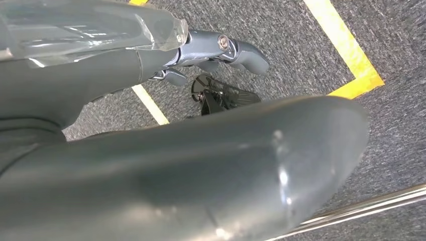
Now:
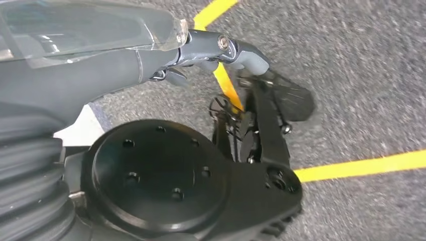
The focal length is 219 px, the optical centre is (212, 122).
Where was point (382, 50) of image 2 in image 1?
[298, 49]
